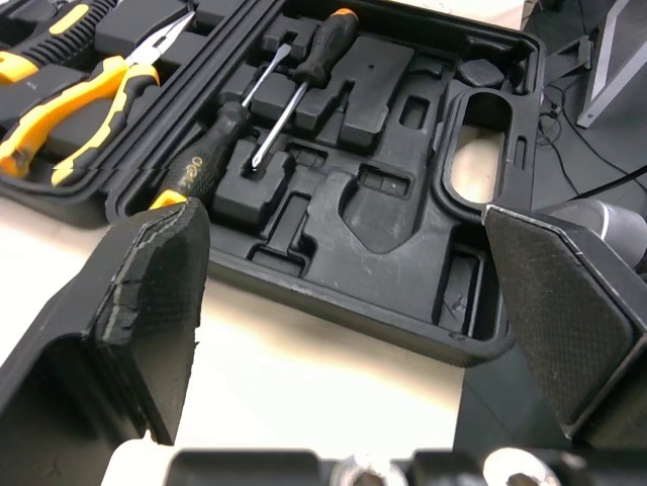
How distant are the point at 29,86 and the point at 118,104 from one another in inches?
2.21

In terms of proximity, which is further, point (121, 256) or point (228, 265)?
point (228, 265)

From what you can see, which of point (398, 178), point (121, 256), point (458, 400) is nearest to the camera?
point (121, 256)

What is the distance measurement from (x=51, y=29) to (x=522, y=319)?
308 mm

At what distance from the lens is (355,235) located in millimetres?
196

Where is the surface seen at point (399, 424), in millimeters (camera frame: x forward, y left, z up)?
(164, -31, -76)

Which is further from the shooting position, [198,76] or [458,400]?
[198,76]

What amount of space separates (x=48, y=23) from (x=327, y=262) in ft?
0.80

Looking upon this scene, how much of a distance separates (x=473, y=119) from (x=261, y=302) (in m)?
0.17

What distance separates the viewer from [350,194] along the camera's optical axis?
218 mm

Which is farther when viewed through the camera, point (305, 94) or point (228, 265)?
point (305, 94)

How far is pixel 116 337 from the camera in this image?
5.5 centimetres

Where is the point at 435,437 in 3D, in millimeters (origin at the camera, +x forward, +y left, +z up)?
(161, -45, -80)

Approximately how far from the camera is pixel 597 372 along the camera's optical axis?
0.06 metres

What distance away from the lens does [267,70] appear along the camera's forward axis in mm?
251

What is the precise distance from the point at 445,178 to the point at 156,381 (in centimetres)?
17.6

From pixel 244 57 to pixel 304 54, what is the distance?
40 millimetres

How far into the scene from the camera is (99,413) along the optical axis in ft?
0.20

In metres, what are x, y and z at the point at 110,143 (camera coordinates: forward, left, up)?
(0.208, 0.112, 0.052)

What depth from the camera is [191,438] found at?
0.16 metres

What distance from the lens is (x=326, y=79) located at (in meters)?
0.24

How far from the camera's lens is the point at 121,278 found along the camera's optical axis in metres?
0.06

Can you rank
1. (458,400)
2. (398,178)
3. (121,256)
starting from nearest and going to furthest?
(121,256)
(458,400)
(398,178)
